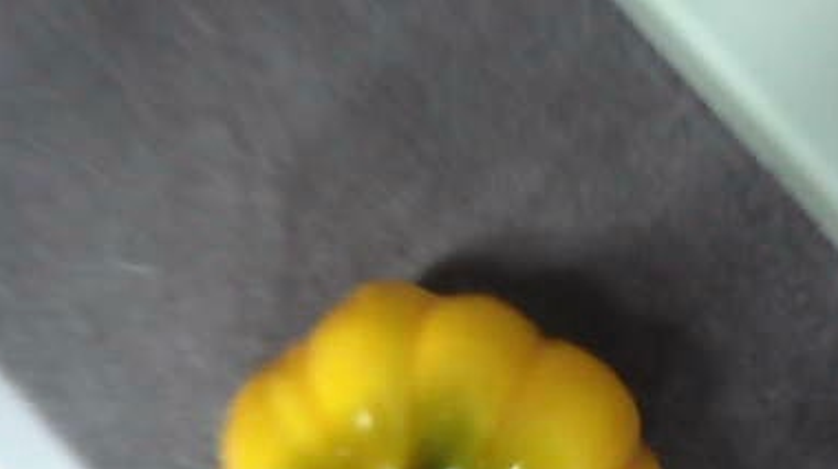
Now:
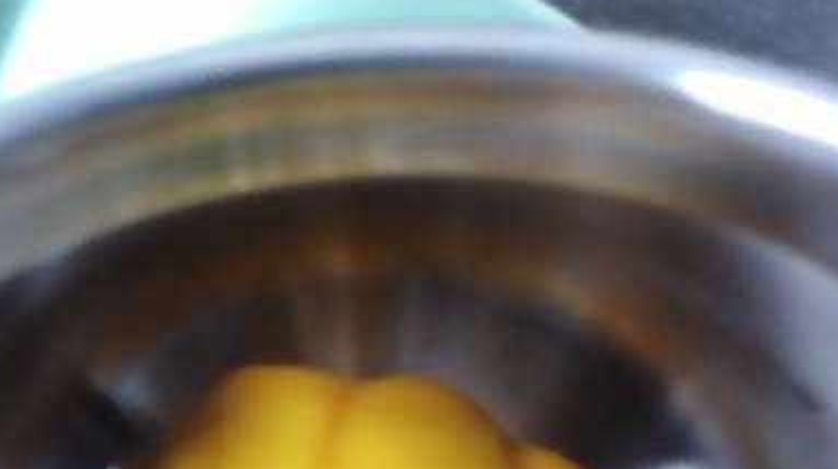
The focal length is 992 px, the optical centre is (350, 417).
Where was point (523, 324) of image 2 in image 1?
out of view
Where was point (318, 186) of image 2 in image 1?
out of view
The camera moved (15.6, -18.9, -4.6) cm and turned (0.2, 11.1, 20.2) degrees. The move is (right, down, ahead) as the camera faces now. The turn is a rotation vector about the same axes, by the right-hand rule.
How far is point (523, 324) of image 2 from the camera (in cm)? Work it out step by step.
Match in image 1: out of view, so can't triangulate
Estimated depth ≈ 15.9 cm
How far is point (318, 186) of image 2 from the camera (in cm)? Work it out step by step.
Match in image 1: out of view, so can't triangulate
Estimated depth ≈ 13.3 cm
